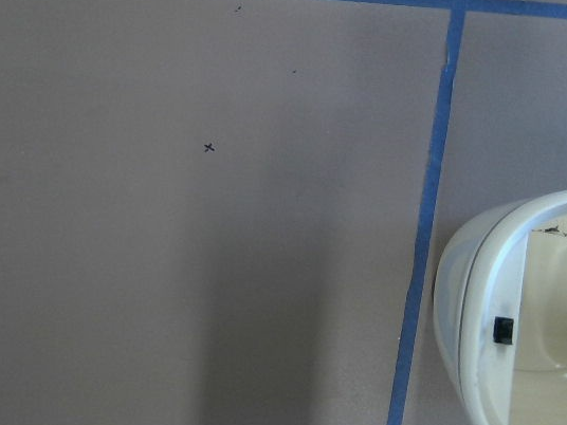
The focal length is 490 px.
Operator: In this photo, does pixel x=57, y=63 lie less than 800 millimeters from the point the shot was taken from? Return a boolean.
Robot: true
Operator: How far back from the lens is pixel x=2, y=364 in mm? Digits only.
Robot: 397
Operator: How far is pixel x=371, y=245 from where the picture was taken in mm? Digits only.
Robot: 353
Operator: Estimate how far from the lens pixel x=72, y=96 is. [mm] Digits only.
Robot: 392
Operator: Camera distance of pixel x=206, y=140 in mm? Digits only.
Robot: 374
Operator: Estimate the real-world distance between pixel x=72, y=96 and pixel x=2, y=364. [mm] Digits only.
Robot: 224
